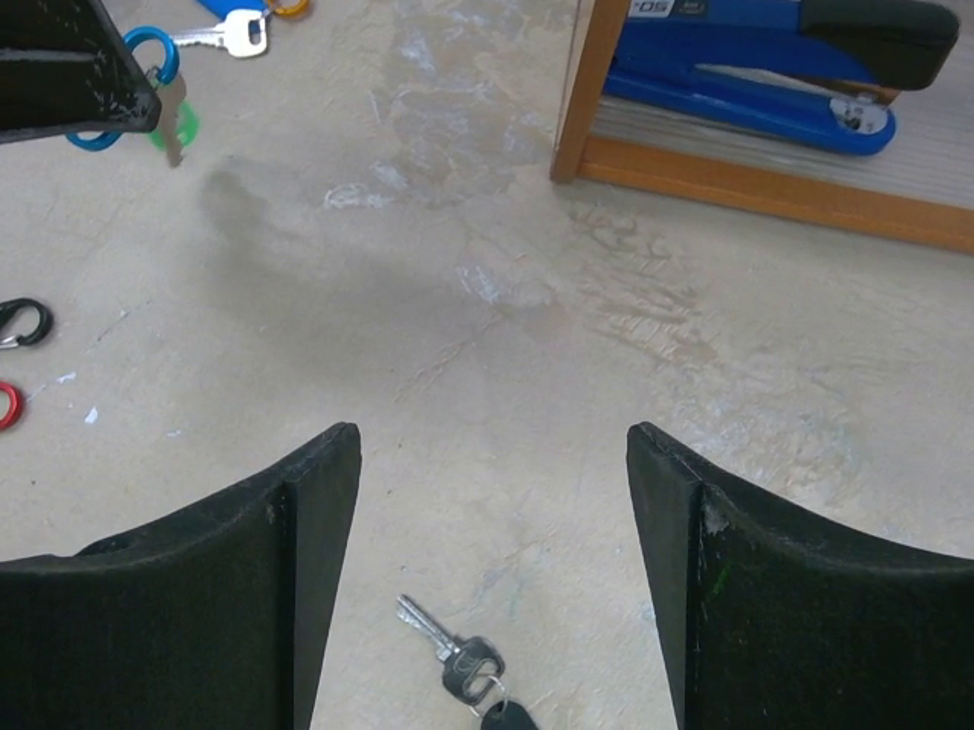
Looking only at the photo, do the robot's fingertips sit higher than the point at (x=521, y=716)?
Yes.

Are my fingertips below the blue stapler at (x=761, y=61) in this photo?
Yes.

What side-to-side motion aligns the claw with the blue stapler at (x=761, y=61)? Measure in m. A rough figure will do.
Something like 0.12m to the right.

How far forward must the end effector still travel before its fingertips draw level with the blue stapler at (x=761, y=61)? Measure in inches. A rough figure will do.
Something like 8in.

